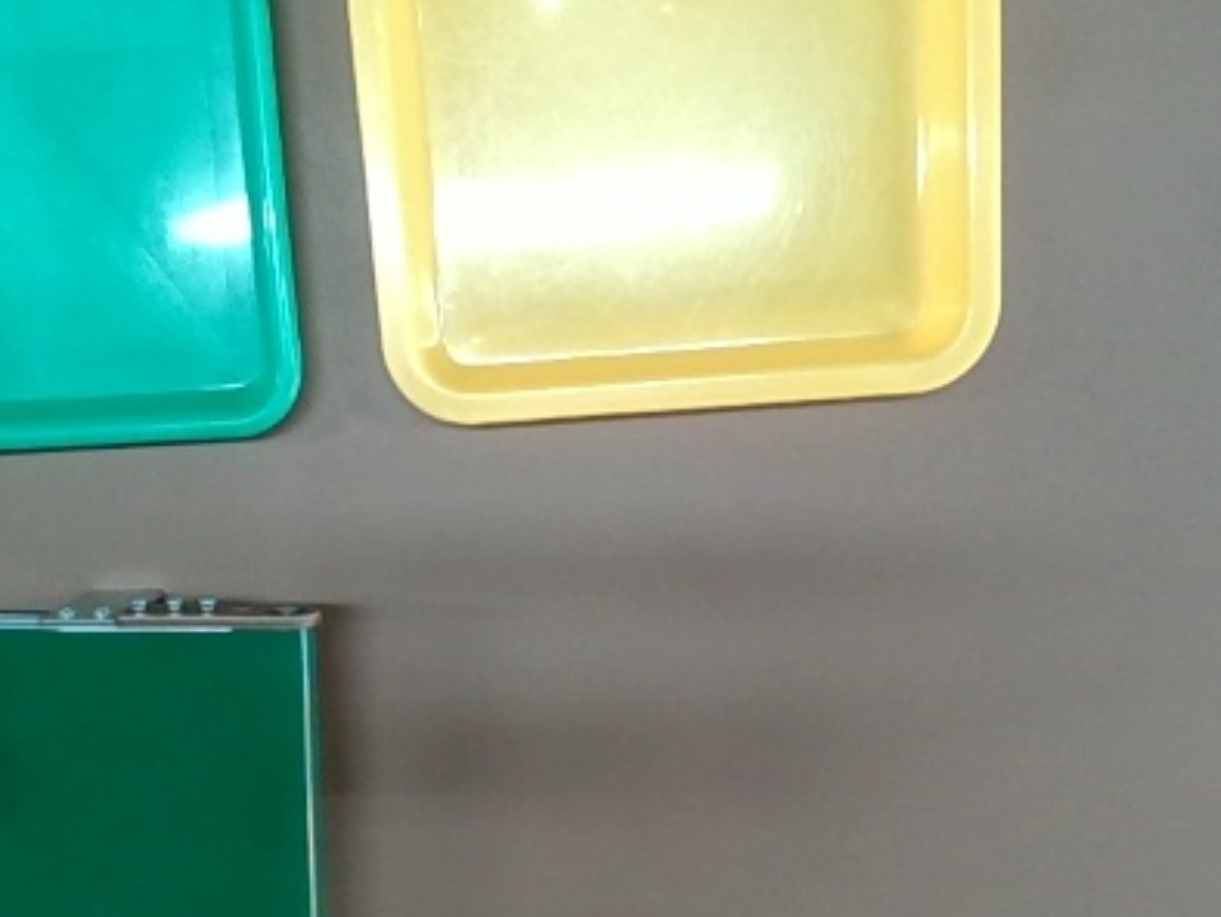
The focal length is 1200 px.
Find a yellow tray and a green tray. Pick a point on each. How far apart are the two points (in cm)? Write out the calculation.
Yellow tray: at (680, 82), depth ≈ 51.7 cm
Green tray: at (122, 748), depth ≈ 50.7 cm
Offset across the image ≈ 37.3 cm
Depth offset = 51.7 - 50.7 = 1.0 cm
Distance = √(offset across the image² + depth offset²) = √(37.3² + 1.0²) = 37.3 cm
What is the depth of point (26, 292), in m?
0.538
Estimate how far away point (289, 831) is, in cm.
51.8
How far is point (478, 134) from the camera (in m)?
0.522
